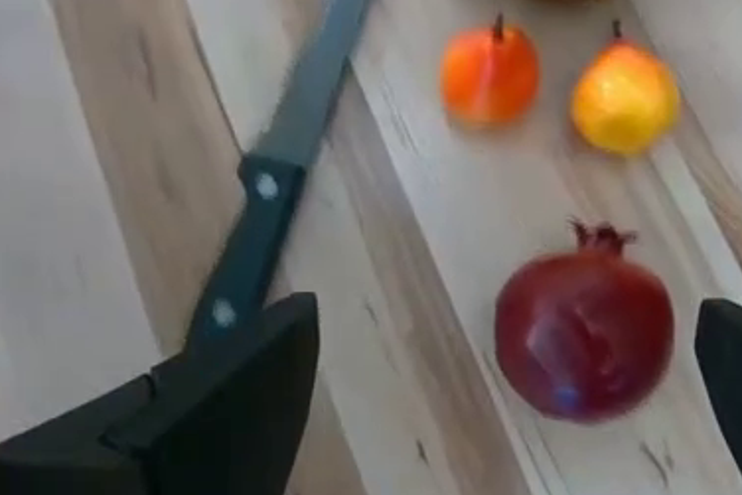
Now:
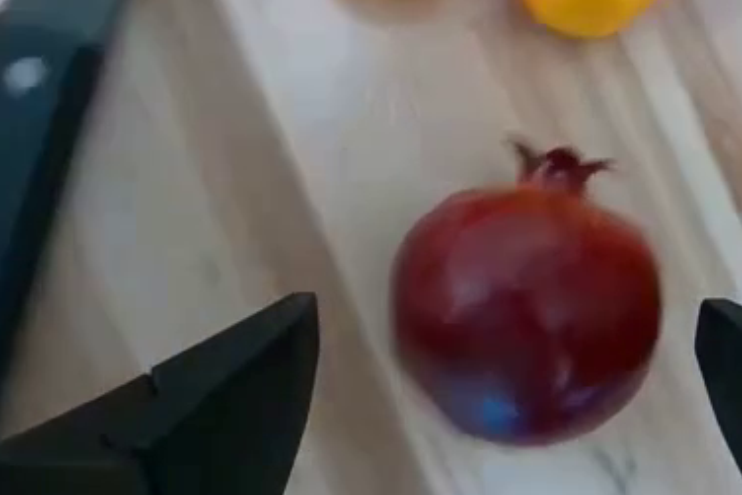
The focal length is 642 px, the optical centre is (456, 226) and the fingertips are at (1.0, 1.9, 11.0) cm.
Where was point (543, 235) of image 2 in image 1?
[593, 280]
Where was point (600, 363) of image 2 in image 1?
[632, 364]
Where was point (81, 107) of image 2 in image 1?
[294, 205]
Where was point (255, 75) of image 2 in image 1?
[400, 185]
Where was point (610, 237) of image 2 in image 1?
[636, 280]
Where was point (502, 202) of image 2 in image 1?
[567, 262]
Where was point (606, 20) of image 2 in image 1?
[633, 141]
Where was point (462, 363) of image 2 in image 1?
[541, 362]
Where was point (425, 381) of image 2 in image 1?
[514, 379]
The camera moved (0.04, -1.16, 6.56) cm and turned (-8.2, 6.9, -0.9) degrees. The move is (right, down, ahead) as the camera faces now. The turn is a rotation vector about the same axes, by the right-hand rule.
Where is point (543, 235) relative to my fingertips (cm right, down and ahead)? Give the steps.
Match in image 1: (593, 280)
Lens distortion: small
Corrected for the turn = (593, 280) rotated by (8.2, -6.9, 0.9) degrees = (513, 189)
Disparity in y = 189 − 235 = -46 px
Pixels from centre = 189 − 226 = -37 px
Depth = (focal length × move down − pixels from centre × move ahead) ÷ disparity = (642 × (-1.16) − (-37) × 6.56) ÷ (-46) = (-744.72 − (-242.72)) ÷ (-46) = -502 ÷ (-46) = 10.9 cm
Right of the camera = (x − centre x) × depth ÷ focal length = (543 − 456) × 10.9 ÷ 642 = 1.5 cm
Down from the camera = (y − centre y) × depth ÷ focal length = (235 − 226) × 10.9 ÷ 642 = 0.2 cm
From the fingertips = (right, down, depth) − fingertips = (1.5, 0.2, 10.9) − (1.0, 1.9, 11.0) = (0.5, -1.7, -0.1) cm
Would the fingertips close on that exact spot? maybe
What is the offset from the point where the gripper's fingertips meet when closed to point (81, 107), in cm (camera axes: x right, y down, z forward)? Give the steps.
Match in image 1: (294, 205)
Lens distortion: small
Corrected for the turn = (294, 205) rotated by (8.2, -6.9, 0.9) degrees = (206, 106)
Disparity in x = 206 − 81 = 125 px
Pixels from centre = 206 − 456 = -250 px
Depth = (focal length × move right − pixels from centre × move ahead) ÷ disparity = (642 × 0.04 − (-250) × 6.56) ÷ 125 = (25.68 − (-1640)) ÷ 125 = 1665.68 ÷ 125 = 13.3 cm
Right of the camera = (x − centre x) × depth ÷ focal length = (81 − 456) × 13.3 ÷ 642 = -7.8 cm
Down from the camera = (y − centre y) × depth ÷ focal length = (107 − 226) × 13.3 ÷ 642 = -2.5 cm
From the fingertips = (right, down, depth) − fingertips = (-7.8, -2.5, 13.3) − (1.0, 1.9, 11.0) = (-8.8, -4.4, 2.3) cm
Would the fingertips close on that exact spot? no
